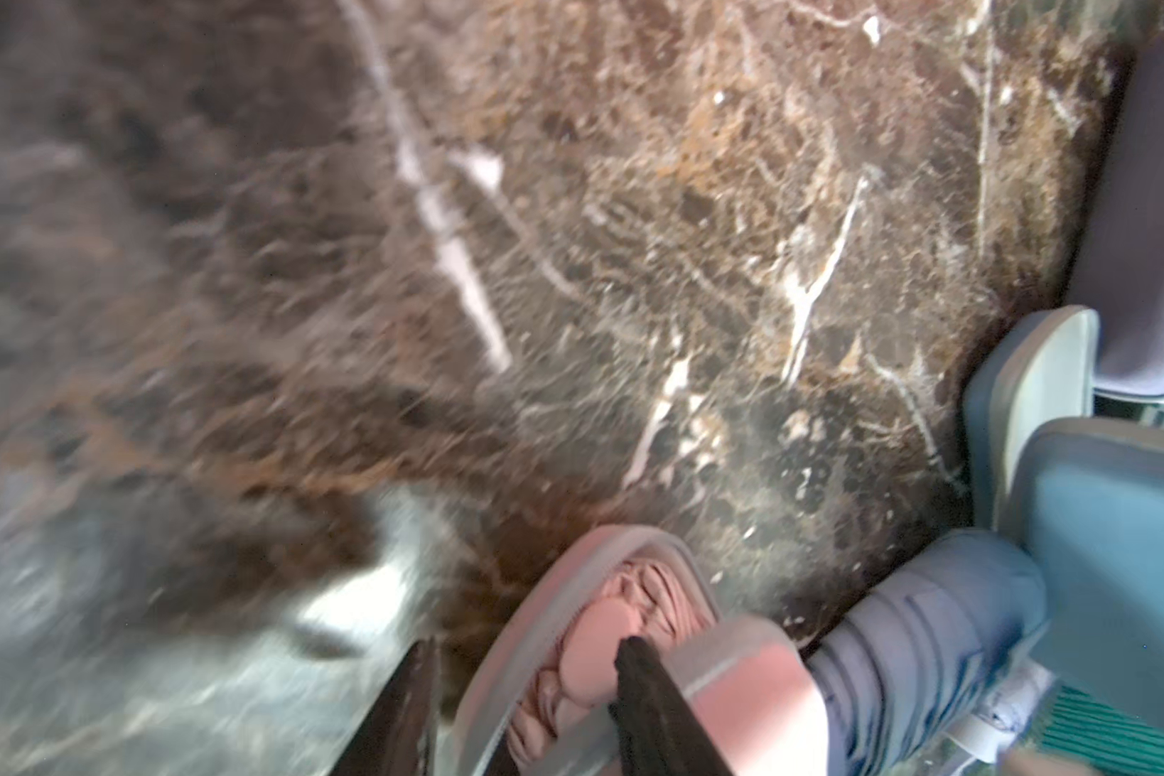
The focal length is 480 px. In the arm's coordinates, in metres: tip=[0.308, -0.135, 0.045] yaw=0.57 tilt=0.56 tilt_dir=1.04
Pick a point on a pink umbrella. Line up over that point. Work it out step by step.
Pink umbrella: at (596, 632)
Going straight down, the gripper lands at: (462, 576)
Offset right in the image ≈ 0.024 m
Offset up in the image ≈ -0.008 m
Image right, in the arm's axes = (cos(yaw), sin(yaw)) = (cos(0.57), sin(0.57)) = (0.842, 0.540)
Image up, in the arm's axes = (-sin(yaw), cos(yaw)) = (-0.540, 0.842)
Move = offset right × image right + offset up × image up = 0.024 × (0.842, 0.540) + (-0.008) × (-0.540, 0.842) = (0.025, 0.006) m
New position = tip + move = (0.308, -0.135) + (0.025, 0.006) = (0.333, -0.129) m
Distance to move = √(0.025² + 0.006²) = 0.026 m
Lined up already (within 0.02 m)? 0.026 ≥ 0.02, so no
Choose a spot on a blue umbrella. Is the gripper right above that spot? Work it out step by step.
Blue umbrella: at (922, 640)
Going straight down, the gripper lands at: (462, 576)
Offset right in the image ≈ 0.192 m
Offset up in the image ≈ -0.072 m
Image right, in the arm's axes = (cos(yaw), sin(yaw)) = (cos(0.57), sin(0.57)) = (0.842, 0.540)
Image up, in the arm's axes = (-sin(yaw), cos(yaw)) = (-0.540, 0.842)
Move = offset right × image right + offset up × image up = 0.192 × (0.842, 0.540) + (-0.072) × (-0.540, 0.842) = (0.201, 0.043) m
New position = tip + move = (0.308, -0.135) + (0.201, 0.043) = (0.509, -0.092) m
Distance to move = √(0.201² + 0.043²) = 0.206 m
Lined up (within 0.02 m)? 0.206 ≥ 0.02, so no
